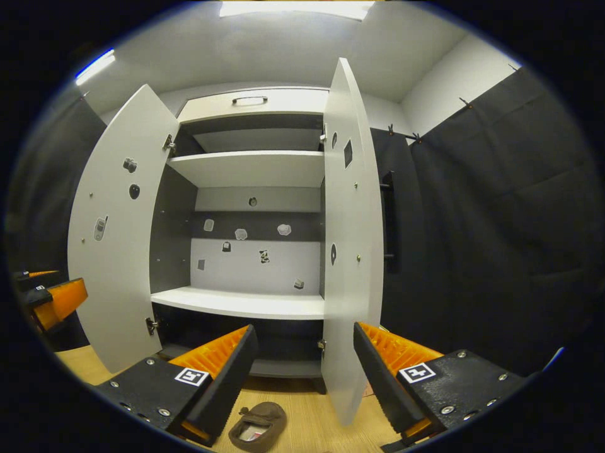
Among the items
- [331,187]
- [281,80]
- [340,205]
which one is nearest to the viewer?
[340,205]

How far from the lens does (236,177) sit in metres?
0.685

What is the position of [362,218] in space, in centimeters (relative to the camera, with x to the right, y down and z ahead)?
(6.6, -1.0, 21.6)

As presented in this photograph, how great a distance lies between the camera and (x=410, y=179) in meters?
0.968

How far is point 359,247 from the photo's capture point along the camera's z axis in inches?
8.63

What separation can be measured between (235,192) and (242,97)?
1.392 ft

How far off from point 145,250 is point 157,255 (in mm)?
72

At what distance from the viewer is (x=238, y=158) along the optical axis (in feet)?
1.793

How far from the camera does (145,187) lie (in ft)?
1.301

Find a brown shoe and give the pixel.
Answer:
(257, 426)

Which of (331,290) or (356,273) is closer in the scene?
(356,273)

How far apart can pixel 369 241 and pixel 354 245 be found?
0.155ft

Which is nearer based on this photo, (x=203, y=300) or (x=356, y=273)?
(x=356, y=273)

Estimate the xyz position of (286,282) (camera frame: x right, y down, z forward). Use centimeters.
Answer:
(-6.0, 23.5, 71.8)

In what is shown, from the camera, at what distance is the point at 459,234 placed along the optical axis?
72.3 centimetres

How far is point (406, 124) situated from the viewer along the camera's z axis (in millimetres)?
1657

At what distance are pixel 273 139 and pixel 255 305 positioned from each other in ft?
2.101

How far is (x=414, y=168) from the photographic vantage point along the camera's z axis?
0.991 meters

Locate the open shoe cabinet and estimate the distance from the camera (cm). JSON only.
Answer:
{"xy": [250, 302], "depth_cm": 51.2}
